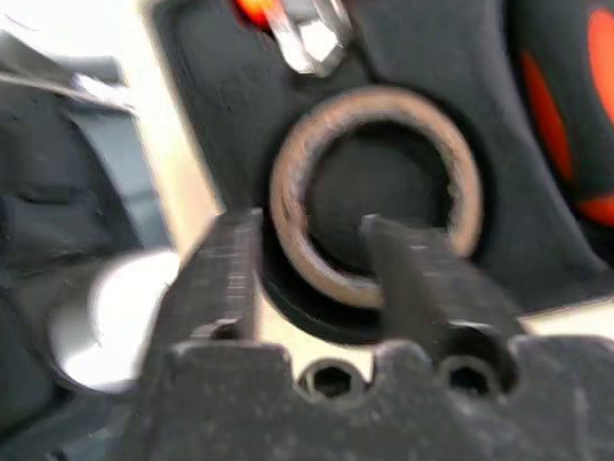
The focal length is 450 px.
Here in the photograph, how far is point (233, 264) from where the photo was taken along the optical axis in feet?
0.25

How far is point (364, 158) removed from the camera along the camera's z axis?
0.12 meters

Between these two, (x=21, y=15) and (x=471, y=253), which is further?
(x=21, y=15)

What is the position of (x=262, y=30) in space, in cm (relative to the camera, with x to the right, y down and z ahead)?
(-1.1, -5.2, 11.4)

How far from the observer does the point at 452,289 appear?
7.3cm

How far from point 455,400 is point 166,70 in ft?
0.33

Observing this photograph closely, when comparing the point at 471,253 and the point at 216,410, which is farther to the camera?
the point at 471,253

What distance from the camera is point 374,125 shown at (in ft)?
0.37

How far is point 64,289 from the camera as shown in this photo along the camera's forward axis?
0.911 ft

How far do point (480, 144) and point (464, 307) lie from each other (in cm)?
5.0

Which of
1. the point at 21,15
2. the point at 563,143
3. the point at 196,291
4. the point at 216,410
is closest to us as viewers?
the point at 216,410

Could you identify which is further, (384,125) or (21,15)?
(21,15)

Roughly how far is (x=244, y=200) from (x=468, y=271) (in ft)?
0.19

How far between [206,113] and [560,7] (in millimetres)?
84

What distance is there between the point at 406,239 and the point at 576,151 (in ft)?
0.15

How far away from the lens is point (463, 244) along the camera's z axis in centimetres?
10.7

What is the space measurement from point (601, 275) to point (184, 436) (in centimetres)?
9.5

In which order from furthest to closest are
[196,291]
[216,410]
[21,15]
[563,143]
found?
1. [21,15]
2. [563,143]
3. [196,291]
4. [216,410]

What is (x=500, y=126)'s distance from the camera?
0.10 meters

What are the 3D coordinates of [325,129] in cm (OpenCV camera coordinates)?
(0.5, -2.5, 11.1)

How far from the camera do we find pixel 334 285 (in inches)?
4.37

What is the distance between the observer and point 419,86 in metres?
0.11

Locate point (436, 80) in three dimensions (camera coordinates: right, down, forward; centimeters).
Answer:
(3.0, -3.5, 10.5)
